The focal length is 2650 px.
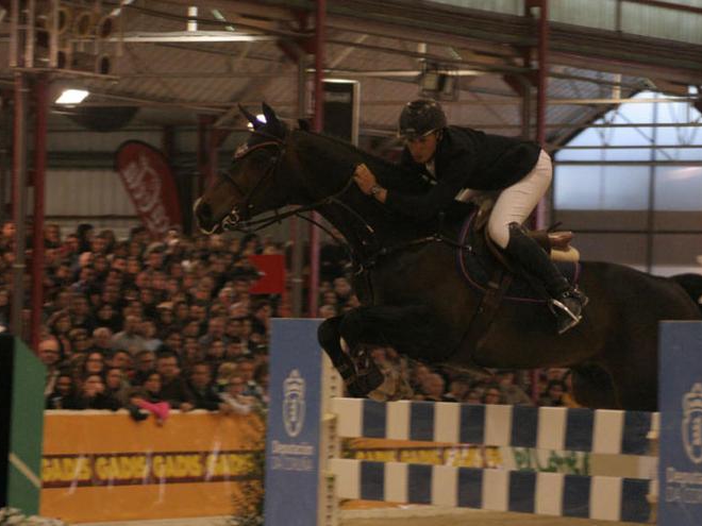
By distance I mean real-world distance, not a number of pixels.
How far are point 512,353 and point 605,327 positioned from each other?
0.82m

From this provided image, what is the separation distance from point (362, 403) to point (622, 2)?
19.8 m

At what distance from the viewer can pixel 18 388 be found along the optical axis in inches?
421

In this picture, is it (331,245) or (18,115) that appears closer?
(18,115)

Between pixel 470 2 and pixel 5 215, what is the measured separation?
10.8 metres

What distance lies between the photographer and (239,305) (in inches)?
900

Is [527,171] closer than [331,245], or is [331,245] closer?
[527,171]

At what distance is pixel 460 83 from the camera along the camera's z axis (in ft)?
112

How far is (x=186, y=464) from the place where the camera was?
56.3 ft

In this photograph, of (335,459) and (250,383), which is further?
(250,383)

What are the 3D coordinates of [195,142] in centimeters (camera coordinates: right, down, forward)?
(-272, -210, 4623)

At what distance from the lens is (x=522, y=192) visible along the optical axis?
37.5 ft

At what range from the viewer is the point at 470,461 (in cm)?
2090

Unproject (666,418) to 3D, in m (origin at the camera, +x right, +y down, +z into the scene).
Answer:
(1.15, 0.57, 9.67)

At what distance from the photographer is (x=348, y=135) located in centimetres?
2388

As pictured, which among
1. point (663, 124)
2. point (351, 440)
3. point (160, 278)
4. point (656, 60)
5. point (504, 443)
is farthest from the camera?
point (663, 124)

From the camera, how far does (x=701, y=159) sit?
4883 cm

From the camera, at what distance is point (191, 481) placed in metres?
17.2

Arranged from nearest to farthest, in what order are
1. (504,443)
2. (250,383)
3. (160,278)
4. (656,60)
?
(504,443)
(250,383)
(160,278)
(656,60)

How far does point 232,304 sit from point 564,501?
501 inches

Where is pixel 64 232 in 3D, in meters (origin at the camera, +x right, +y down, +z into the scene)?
(-5.09, -0.55, 46.98)

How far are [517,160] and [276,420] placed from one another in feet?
5.20

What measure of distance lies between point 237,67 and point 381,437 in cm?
2425
